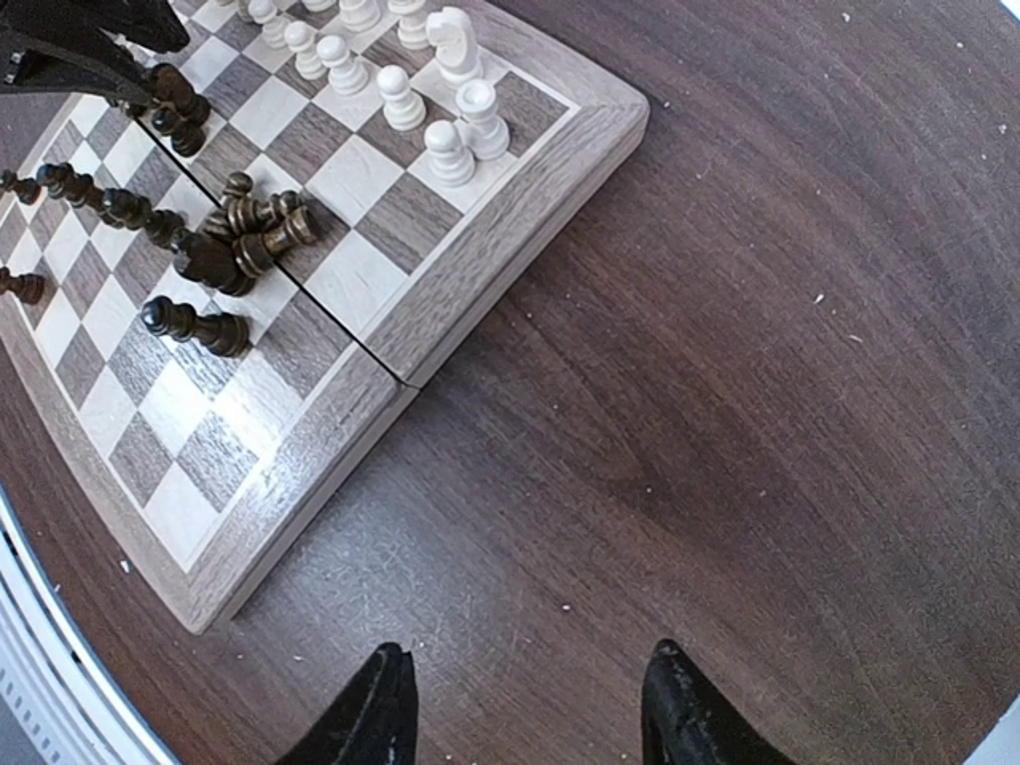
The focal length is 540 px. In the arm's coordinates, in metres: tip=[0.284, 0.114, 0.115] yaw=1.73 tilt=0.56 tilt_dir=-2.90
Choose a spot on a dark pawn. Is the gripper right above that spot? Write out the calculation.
Dark pawn: at (220, 333)
Where the gripper would land: (541, 562)
Gap right in the image: about -0.112 m
Gap up in the image: about 0.084 m
Image right, in the arm's axes = (cos(yaw), sin(yaw)) = (cos(1.73), sin(1.73)) = (-0.159, 0.987)
Image up, in the arm's axes = (-sin(yaw), cos(yaw)) = (-0.987, -0.159)
Move = gap right * image right + gap up * image up = -0.112 * (-0.159, 0.987) + 0.084 * (-0.987, -0.159) = (-0.065, -0.124) m
Goal = tip + move = (0.284, 0.114) + (-0.065, -0.124) = (0.219, -0.010) m
Length of the move = sqrt((-0.065)^2 + (-0.124)^2) = 0.140 m
Lined up (within 0.02 m)? 0.140 >= 0.02, so no
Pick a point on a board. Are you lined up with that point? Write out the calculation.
Board: at (207, 458)
Where the gripper would land: (541, 562)
Gap right in the image: about -0.126 m
Gap up in the image: about 0.039 m
Image right, in the arm's axes = (cos(yaw), sin(yaw)) = (cos(1.73), sin(1.73)) = (-0.159, 0.987)
Image up, in the arm's axes = (-sin(yaw), cos(yaw)) = (-0.987, -0.159)
Move = gap right * image right + gap up * image up = -0.126 * (-0.159, 0.987) + 0.039 * (-0.987, -0.159) = (-0.018, -0.131) m
Goal = tip + move = (0.284, 0.114) + (-0.018, -0.131) = (0.266, -0.017) m
Length of the move = sqrt((-0.018)^2 + (-0.131)^2) = 0.132 m
Lined up (within 0.02 m)? 0.132 >= 0.02, so no
